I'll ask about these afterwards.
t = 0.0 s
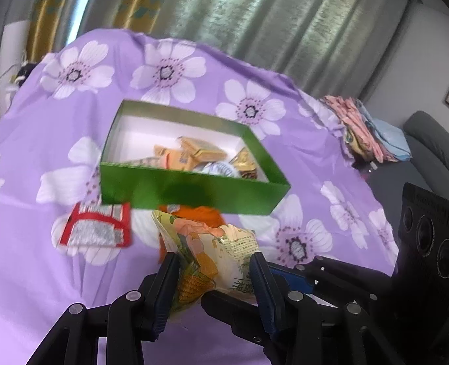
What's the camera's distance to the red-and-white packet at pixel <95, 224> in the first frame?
18.3 cm
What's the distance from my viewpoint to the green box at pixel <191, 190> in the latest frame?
24.8 cm
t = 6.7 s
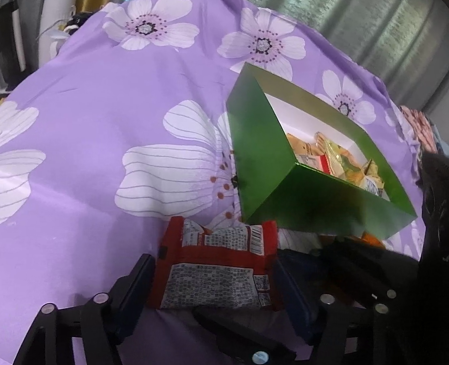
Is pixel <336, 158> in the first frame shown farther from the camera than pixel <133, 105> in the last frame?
yep
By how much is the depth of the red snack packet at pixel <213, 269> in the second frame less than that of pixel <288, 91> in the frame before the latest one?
53.0 cm
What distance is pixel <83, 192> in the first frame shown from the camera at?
22.0 cm
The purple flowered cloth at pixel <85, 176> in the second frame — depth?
11.9 cm
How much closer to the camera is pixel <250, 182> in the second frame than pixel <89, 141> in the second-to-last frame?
12.2 cm
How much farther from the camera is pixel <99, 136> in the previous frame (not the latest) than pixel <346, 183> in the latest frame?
18.8 cm
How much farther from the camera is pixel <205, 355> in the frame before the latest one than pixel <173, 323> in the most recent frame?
5.0 cm
